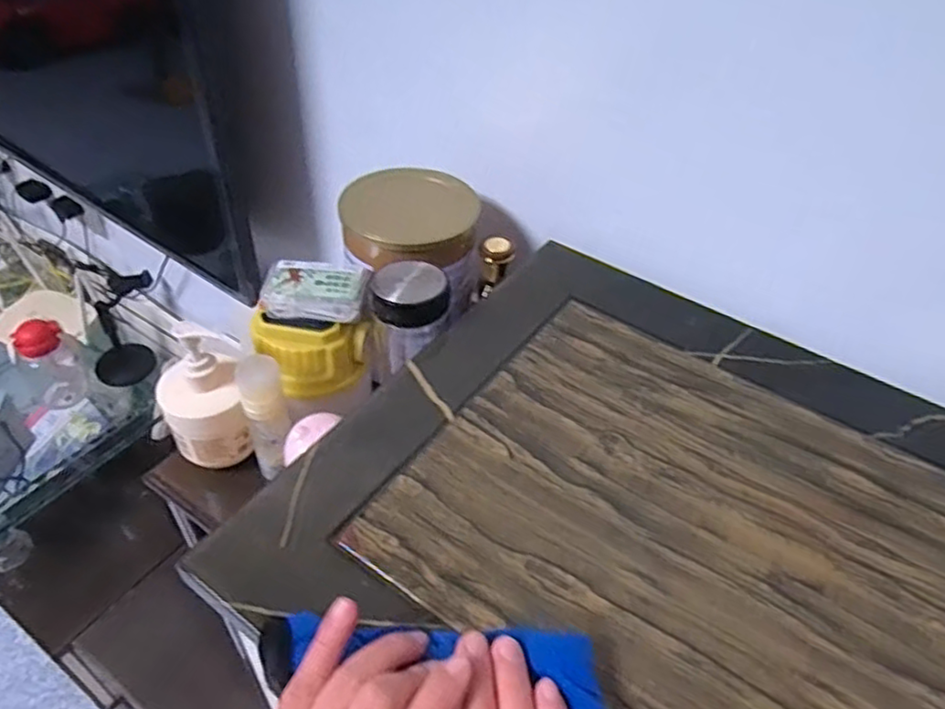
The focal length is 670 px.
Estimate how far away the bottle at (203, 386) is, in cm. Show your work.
Opposite edges: (195, 324), (208, 469)
Actual size ~ 12.5 cm
Size in the image = sqrt((208 - 195)**2 + (469 - 324)**2) = 146 px
Distance = focal length * actual size / size in the image = 670 * 12.5 / 146 = 57.4 cm
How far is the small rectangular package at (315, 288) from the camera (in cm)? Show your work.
Opposite edges: (261, 288), (365, 294)
Actual size ~ 9.1 cm
Size in the image = sqrt((365 - 261)**2 + (294 - 288)**2) = 104 px
Distance = focal length * actual size / size in the image = 670 * 9.1 / 104 = 58.6 cm
